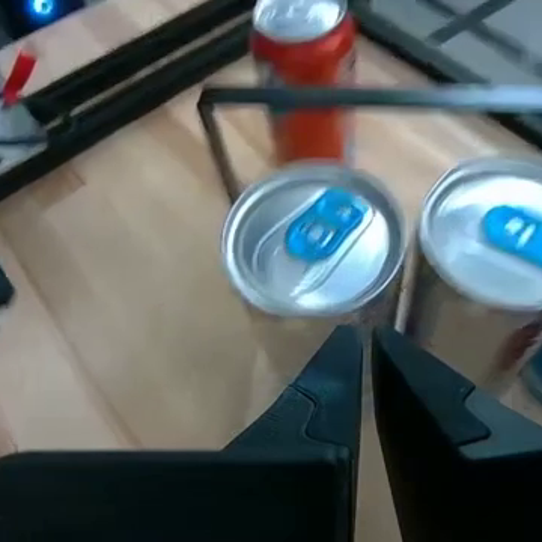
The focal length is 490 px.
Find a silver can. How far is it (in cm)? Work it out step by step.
Pixel: (312, 240)
Opposite edges: (243, 296), (401, 217)
Size in the image = sqrt((401 - 243)**2 + (296 - 217)**2) = 177 px
Real size ~ 4.9 cm
Depth = focal length * real size / size in the image = 490 * 4.9 / 177 = 13.6 cm
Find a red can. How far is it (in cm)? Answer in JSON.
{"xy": [303, 36], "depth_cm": 27.6}
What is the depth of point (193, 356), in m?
0.312
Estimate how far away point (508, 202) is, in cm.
14.0
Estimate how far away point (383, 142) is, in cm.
39.2
